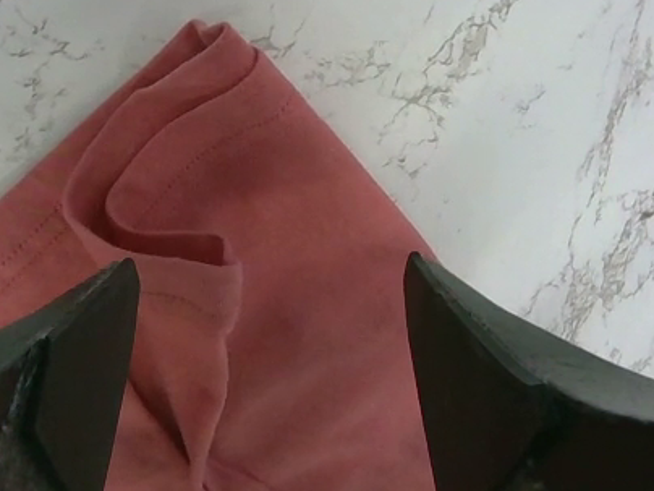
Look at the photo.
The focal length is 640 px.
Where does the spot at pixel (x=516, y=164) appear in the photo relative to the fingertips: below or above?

above

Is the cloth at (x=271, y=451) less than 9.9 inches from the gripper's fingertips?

yes

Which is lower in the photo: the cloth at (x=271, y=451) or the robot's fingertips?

the cloth at (x=271, y=451)

